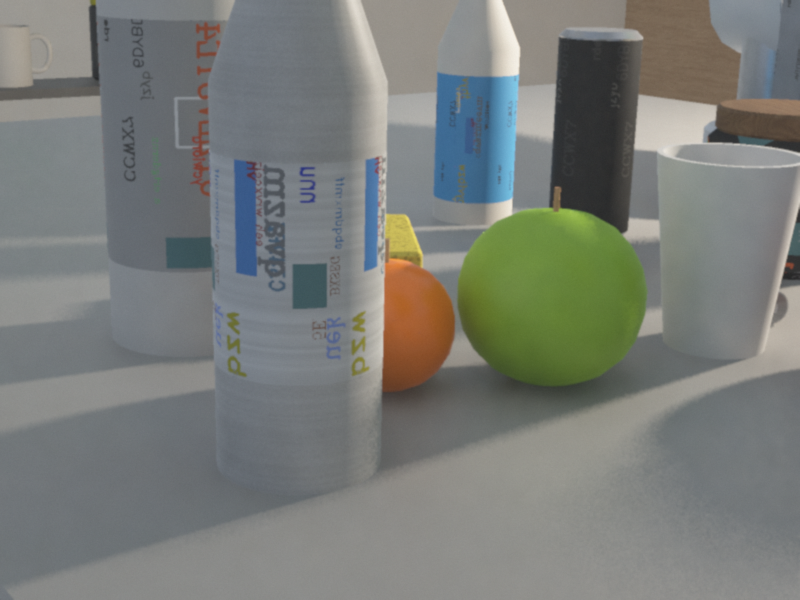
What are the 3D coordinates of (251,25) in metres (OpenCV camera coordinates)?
(-0.047, -0.087, 0.377)

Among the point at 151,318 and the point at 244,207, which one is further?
the point at 151,318

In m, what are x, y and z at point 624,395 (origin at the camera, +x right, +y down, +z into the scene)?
(0.096, 0.041, 0.511)

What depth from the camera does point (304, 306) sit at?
0.393 meters

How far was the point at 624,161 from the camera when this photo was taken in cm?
76.6

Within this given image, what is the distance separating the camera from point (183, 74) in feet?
1.673

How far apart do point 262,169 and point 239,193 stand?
12 mm

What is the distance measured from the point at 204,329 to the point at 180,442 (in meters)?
0.100

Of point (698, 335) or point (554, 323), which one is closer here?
point (554, 323)

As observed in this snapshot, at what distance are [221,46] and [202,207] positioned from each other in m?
0.148

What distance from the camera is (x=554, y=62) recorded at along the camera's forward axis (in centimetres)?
446.0

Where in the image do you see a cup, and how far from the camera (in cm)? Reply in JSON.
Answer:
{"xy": [723, 243], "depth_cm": 53.8}

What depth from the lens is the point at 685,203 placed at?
54.2 centimetres

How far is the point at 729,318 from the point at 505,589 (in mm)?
244

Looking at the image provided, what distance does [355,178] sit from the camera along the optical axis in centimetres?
38.8

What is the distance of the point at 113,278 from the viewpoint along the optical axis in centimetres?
55.4

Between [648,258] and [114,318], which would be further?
[648,258]

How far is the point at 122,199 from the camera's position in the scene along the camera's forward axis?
53.4cm
